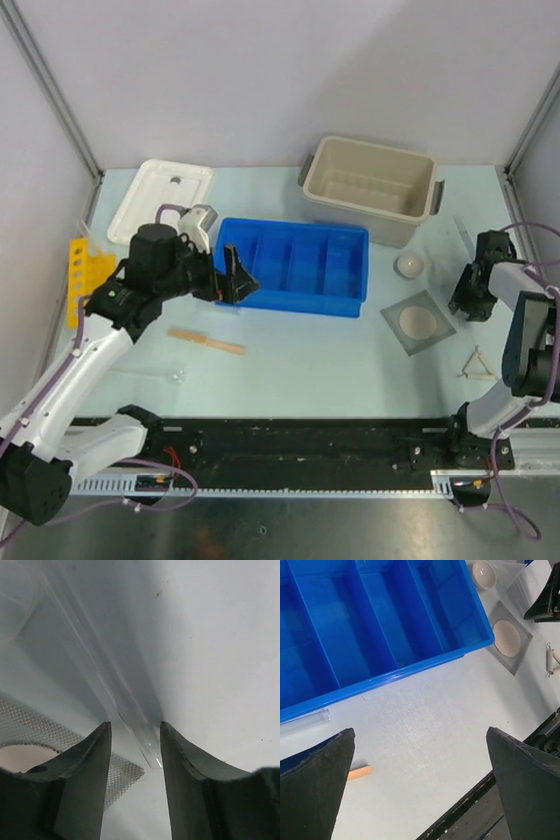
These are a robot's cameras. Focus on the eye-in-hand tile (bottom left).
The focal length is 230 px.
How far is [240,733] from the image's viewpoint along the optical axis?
0.519 feet

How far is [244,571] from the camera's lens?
110 millimetres

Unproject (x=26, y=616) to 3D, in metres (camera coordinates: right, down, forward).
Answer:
(-0.061, -0.045, 0.121)

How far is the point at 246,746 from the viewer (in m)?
0.164

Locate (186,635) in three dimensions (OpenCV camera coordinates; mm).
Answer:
(25, -35, 125)

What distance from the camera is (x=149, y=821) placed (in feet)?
0.690

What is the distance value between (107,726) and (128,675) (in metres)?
0.033

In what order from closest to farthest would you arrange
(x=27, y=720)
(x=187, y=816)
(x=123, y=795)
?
1. (x=187, y=816)
2. (x=27, y=720)
3. (x=123, y=795)

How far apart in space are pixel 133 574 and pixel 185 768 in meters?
0.093

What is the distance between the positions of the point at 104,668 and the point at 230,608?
76 millimetres

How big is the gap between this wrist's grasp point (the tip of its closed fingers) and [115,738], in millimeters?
21

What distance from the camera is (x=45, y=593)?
0.377ft

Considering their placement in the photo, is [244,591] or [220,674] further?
[220,674]

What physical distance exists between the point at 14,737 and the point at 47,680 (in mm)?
56

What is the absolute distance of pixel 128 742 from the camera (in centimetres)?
16.3

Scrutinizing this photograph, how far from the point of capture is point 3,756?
0.171 m

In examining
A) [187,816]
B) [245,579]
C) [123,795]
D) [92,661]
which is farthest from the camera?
[123,795]

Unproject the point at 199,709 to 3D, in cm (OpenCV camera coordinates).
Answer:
(3.8, 0.6, 14.9)

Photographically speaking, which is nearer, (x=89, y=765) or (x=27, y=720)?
(x=89, y=765)

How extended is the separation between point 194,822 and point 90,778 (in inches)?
1.56

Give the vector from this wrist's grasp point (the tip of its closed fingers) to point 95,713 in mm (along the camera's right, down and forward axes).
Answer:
(-26, -9, 1)

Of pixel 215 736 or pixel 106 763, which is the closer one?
pixel 106 763

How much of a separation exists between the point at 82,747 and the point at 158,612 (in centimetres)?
7.8

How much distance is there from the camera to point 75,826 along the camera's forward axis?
0.071m

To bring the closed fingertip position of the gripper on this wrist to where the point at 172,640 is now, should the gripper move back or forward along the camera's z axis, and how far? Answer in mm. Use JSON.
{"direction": "back", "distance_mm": 23}

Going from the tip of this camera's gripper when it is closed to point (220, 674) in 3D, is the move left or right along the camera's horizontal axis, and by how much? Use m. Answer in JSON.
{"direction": "right", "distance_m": 0.051}

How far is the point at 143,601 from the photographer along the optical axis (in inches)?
4.60
